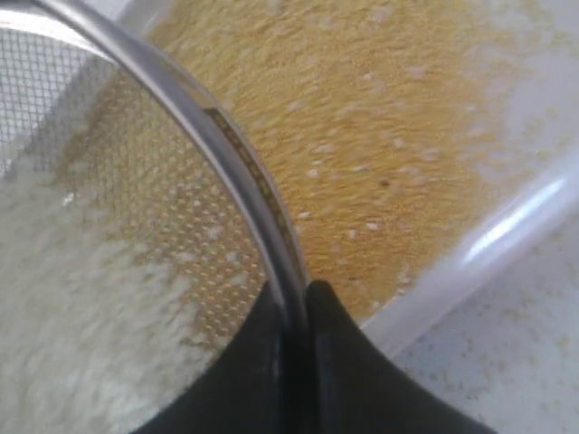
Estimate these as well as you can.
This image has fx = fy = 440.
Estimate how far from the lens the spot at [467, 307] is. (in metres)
About 0.190 m
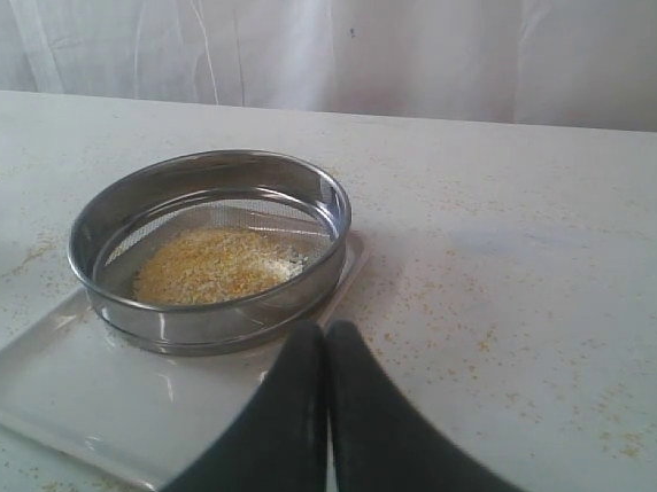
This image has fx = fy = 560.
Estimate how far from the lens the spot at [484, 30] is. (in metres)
About 0.668 m
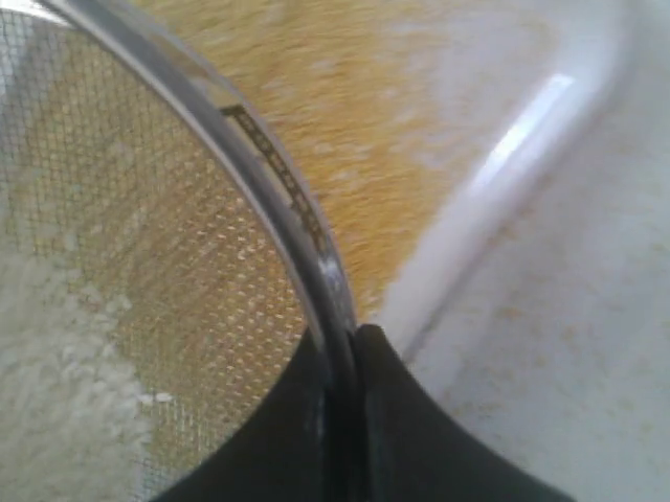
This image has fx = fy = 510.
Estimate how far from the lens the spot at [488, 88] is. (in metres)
About 0.165 m
